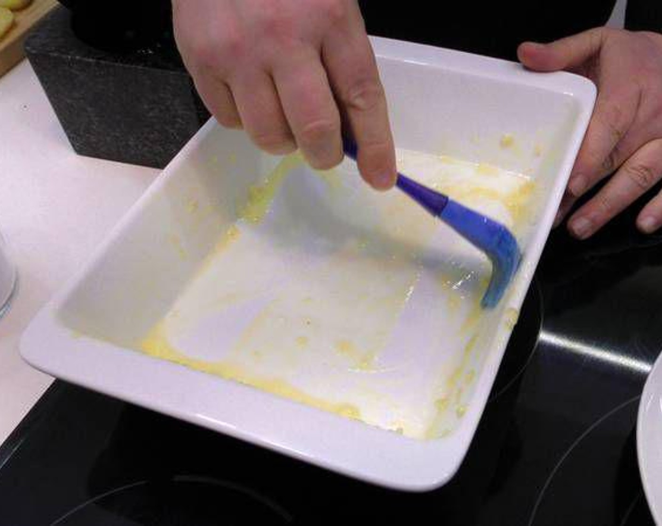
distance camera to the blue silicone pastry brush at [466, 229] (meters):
0.60
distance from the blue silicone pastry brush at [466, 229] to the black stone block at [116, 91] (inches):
9
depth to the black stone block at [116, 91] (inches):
26
